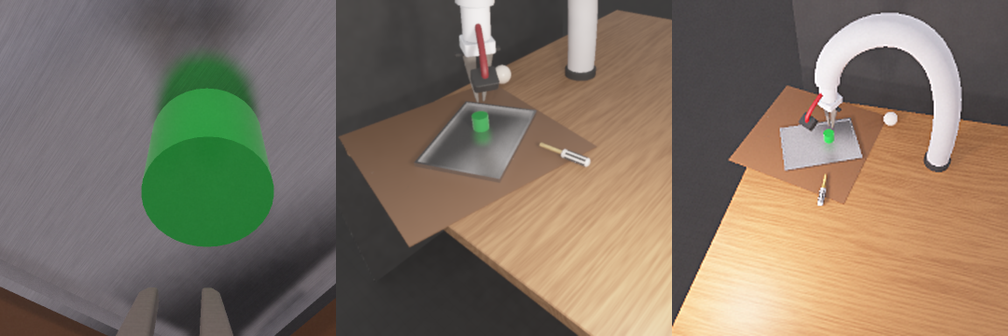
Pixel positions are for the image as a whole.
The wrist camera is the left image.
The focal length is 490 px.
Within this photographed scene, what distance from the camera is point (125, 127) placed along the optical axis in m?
0.169

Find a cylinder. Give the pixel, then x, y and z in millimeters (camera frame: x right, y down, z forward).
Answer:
(207, 170), at (11, 1, 136)

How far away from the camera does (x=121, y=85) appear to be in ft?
0.530

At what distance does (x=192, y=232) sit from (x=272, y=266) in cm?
6.5

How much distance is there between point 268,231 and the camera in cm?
18.9

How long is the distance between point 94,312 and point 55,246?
0.035 meters

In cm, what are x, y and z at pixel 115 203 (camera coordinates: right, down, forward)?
(-2.0, 1.3, 18.6)

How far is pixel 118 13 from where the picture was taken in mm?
150

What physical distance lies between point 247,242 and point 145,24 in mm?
92

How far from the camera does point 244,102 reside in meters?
0.162

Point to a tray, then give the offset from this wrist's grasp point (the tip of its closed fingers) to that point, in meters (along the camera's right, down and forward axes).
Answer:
(93,94), offset (-0.027, -0.054, 0.047)

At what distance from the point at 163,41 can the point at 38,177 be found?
0.226 ft

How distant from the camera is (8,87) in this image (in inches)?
6.48

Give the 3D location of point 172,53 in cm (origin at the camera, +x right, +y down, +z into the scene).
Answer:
(0.1, -3.6, 15.5)

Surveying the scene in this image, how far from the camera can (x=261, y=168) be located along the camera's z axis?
13.5 centimetres

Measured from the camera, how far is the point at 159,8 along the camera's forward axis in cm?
14.8
